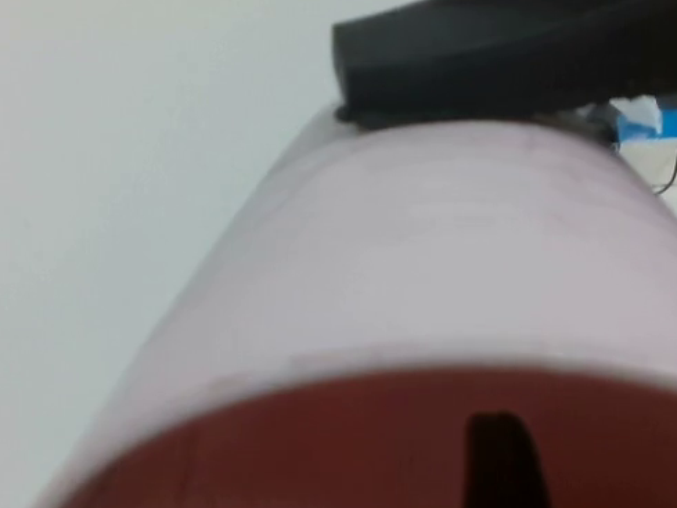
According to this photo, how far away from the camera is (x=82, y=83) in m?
0.43

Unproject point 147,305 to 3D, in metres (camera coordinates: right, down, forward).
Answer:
(-0.110, 0.030, 0.491)

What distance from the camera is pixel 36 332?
0.44 metres

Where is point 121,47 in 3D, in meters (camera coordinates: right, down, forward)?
(-0.112, -0.107, 0.446)

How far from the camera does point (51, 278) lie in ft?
1.44

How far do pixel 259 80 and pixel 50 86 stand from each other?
0.438 feet

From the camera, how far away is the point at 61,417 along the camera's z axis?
46.2 centimetres

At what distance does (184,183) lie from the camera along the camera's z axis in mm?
494

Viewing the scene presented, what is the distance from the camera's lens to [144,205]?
1.564ft

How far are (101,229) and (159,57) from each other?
9.8 cm

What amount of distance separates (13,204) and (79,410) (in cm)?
12.5

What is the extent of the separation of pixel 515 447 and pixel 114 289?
39.6cm

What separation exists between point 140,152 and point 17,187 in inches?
2.93

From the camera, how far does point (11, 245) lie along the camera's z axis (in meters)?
0.42

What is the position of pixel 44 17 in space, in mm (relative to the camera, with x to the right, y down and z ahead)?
(-139, -112, 411)

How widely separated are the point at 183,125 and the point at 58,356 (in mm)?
145

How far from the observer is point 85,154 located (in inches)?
17.36

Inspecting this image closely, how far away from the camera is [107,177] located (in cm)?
45.4
